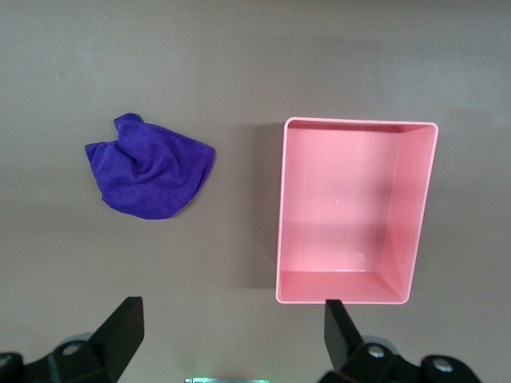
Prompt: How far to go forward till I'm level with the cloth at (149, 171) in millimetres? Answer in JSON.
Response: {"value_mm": 391}

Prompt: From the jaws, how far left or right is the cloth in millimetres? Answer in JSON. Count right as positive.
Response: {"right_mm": -176}

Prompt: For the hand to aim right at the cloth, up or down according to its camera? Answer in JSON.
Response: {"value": "up"}

